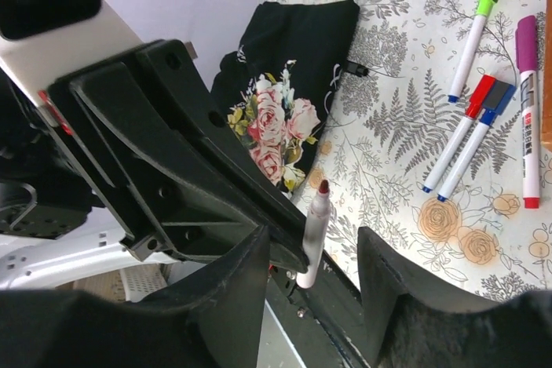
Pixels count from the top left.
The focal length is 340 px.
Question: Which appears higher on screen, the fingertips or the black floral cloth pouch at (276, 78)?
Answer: the black floral cloth pouch at (276, 78)

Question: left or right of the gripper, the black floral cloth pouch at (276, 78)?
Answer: left

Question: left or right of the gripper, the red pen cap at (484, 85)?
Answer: right

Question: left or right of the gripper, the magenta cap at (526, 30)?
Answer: right

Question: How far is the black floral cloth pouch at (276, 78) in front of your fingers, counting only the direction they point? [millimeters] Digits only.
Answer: 335

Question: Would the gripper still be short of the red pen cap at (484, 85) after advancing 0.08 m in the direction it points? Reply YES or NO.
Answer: YES

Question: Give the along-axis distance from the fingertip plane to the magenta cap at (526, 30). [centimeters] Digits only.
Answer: 16.9

